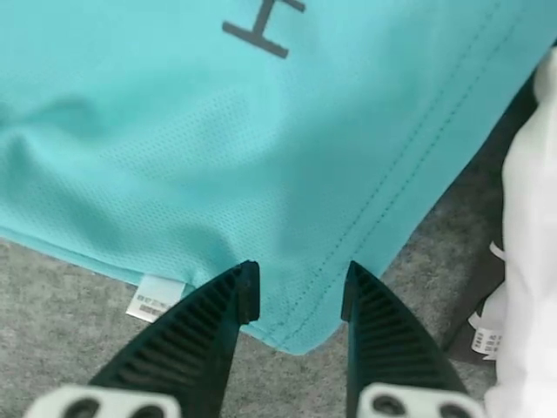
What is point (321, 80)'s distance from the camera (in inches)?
4.68

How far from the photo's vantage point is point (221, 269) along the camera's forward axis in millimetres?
136

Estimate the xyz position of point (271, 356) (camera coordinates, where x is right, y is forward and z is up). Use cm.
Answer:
(-0.2, 17.2, -6.6)

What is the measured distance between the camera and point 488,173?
137 millimetres

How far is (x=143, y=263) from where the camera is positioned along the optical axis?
13.5cm

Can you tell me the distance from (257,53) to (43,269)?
0.117 meters

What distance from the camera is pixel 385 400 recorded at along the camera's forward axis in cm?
7.2

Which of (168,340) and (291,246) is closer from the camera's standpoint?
(168,340)

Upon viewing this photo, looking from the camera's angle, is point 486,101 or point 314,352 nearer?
point 486,101

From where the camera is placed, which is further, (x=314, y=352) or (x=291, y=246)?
(x=314, y=352)

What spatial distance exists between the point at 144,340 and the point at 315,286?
0.214ft

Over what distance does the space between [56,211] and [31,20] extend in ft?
0.190

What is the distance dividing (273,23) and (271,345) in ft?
0.371

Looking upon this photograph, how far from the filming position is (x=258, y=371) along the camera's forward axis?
17.5cm

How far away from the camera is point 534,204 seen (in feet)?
0.352

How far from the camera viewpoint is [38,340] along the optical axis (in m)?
0.171

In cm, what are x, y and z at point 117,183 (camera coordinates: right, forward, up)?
(-5.1, 12.7, 0.7)

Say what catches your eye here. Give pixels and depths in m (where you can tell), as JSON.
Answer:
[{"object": "teal shirt", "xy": [174, 131], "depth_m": 0.120}, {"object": "small white label", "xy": [157, 300]}]
